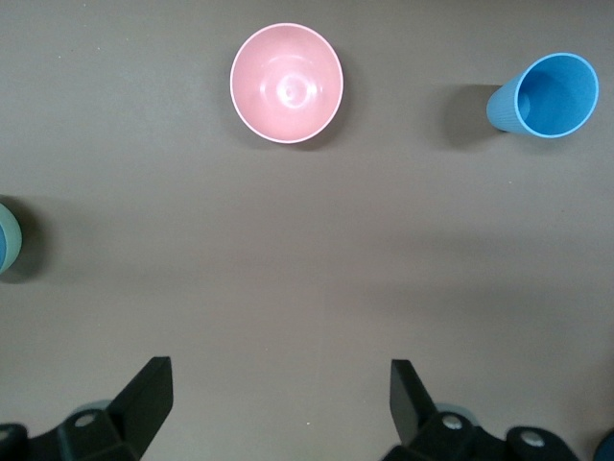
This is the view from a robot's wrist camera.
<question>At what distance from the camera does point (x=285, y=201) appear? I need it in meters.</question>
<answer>0.524 m.</answer>
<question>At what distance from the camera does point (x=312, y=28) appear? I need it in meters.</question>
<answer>0.478 m.</answer>
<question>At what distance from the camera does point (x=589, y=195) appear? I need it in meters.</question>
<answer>0.499 m.</answer>
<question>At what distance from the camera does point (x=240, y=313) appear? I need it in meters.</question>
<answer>0.562 m.</answer>
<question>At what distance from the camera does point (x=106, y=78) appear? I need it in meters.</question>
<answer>0.505 m.</answer>
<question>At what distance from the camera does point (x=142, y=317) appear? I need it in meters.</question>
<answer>0.573 m.</answer>
